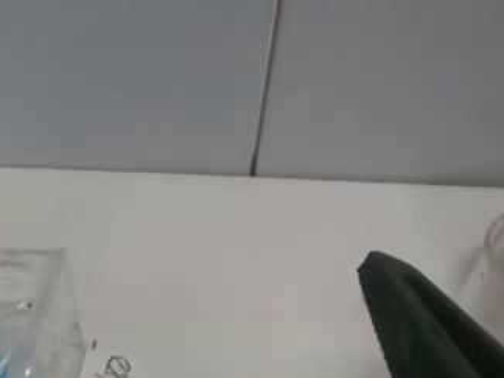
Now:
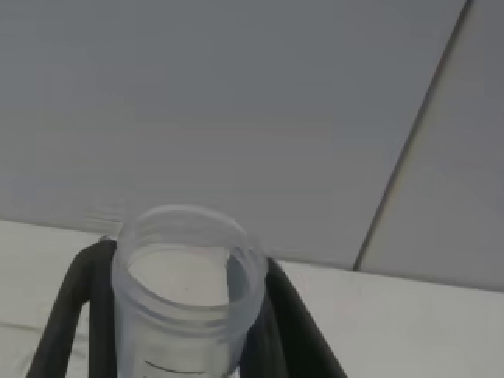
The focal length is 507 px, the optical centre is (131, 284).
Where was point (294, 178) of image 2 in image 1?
[178, 96]
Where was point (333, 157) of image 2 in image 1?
[208, 73]
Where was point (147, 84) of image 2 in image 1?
[28, 22]
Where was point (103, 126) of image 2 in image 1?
out of view
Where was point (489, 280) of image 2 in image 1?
[373, 175]
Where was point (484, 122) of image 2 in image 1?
[336, 25]
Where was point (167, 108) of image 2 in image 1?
[51, 42]
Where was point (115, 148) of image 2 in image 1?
[15, 85]
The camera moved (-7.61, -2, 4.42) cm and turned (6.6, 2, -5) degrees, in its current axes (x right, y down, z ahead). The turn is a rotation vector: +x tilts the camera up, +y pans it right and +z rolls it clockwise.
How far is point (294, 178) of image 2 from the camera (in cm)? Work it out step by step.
Match in image 1: (178, 96)
Lens distortion: small
With the camera's turn undone = (178, 96) rotated by (-6.6, -2, 5) degrees = (172, 164)
Parallax in x = 172 − 294 = -122 px
Pixels from centre = 172 − 131 = 41 px
Depth = (focal length × move right − pixels from centre × move ahead) / parallax = (507 × (-7.61) − 41 × 4.42) / (-122) = (-3858.27 − 181.22) / (-122) = -4039.49 / (-122) = 33.1 cm
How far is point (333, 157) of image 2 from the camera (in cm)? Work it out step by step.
Match in image 1: (208, 73)
Lens distortion: small
With the camera's turn undone = (208, 73) rotated by (-6.6, -2, 5) degrees = (202, 146)
Parallax in x = 202 − 333 = -131 px
Pixels from centre = 202 − 131 = 71 px
Depth = (focal length × move right − pixels from centre × move ahead) / parallax = (507 × (-7.61) − 71 × 4.42) / (-131) = (-3858.27 − 313.82) / (-131) = -4172.09 / (-131) = 31.8 cm
